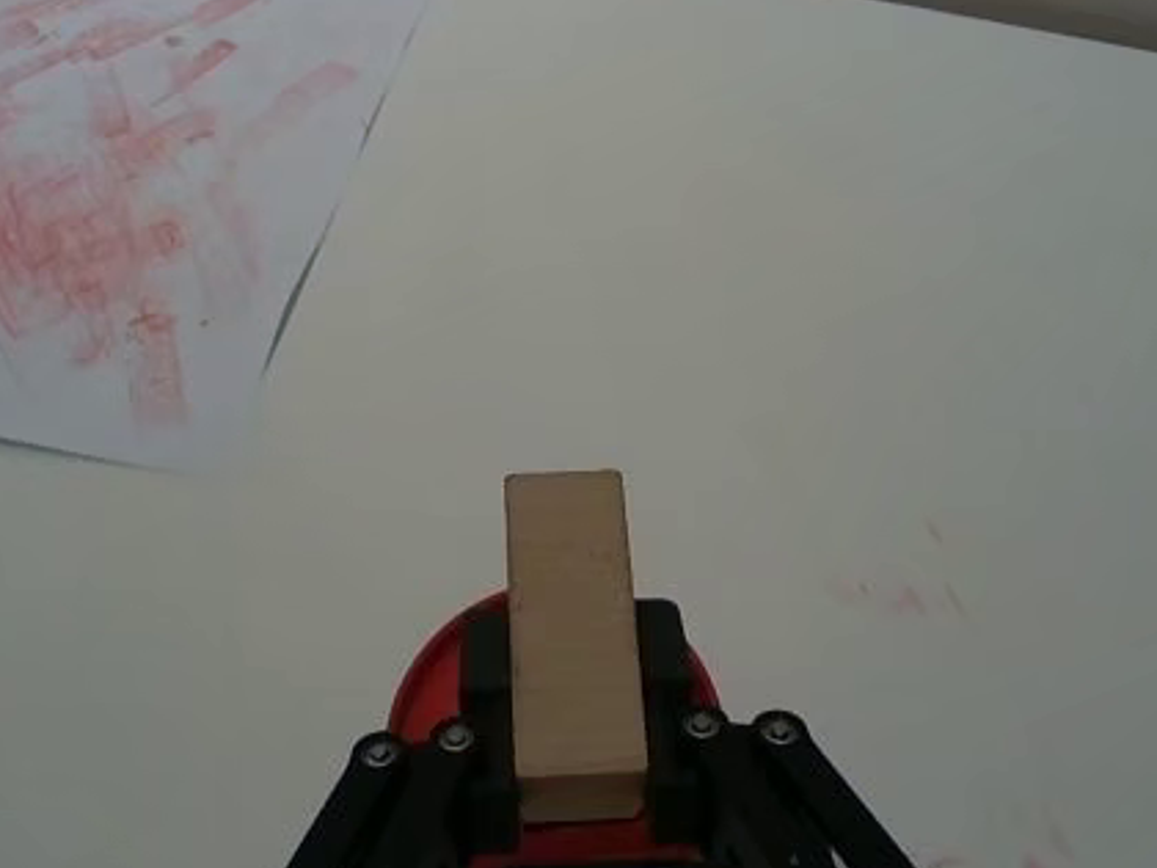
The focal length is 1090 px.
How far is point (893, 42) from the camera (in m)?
0.297
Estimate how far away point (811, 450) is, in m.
0.243
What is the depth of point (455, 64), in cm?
31.4
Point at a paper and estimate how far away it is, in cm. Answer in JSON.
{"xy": [4, 172], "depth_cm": 31.5}
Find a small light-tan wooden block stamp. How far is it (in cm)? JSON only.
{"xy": [574, 618], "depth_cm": 15.6}
